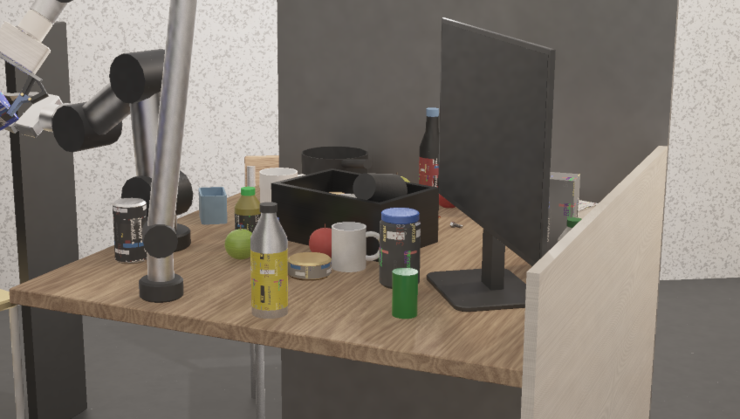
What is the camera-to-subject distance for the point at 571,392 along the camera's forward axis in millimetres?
2049

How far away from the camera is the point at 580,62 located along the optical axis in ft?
9.141

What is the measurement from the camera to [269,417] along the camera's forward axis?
3.927m

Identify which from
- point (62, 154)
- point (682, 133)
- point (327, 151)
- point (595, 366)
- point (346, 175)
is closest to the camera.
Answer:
point (595, 366)

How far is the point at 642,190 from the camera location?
250.1cm

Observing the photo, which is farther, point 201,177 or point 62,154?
point 201,177

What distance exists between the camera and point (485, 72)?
2.110 metres

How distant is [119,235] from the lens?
2.340 meters

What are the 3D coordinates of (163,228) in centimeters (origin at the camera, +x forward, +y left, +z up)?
(209.3, 36.6, -3.3)

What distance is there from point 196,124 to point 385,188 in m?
2.641

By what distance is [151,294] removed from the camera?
83.26 inches

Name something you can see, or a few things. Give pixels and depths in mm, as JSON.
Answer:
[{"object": "bottle", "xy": [269, 265], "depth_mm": 2018}, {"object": "cup", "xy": [379, 187], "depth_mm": 2440}]

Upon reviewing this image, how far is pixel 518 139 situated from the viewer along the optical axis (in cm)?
196.3

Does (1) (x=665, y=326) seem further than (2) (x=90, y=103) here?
Yes

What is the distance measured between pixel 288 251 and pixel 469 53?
57.6 cm

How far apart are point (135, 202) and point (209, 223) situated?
338mm

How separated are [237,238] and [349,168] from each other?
22.87 inches

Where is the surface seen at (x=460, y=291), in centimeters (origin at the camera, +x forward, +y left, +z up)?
(216.2, -16.6, -15.1)
